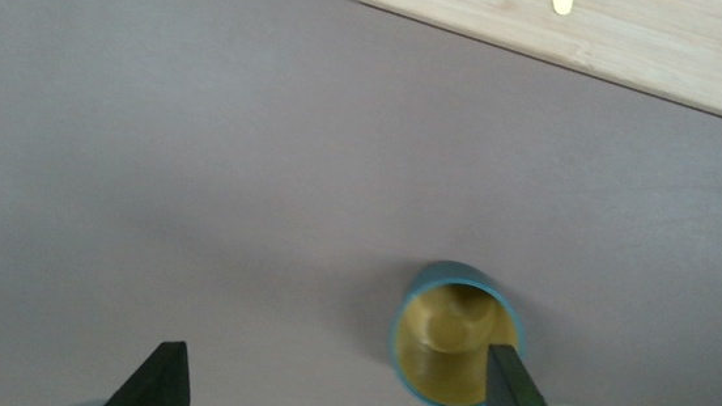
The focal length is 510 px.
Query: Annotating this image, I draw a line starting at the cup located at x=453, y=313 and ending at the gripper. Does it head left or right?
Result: left
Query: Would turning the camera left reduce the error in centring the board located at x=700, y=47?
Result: no
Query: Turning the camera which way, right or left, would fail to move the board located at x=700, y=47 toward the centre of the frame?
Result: left
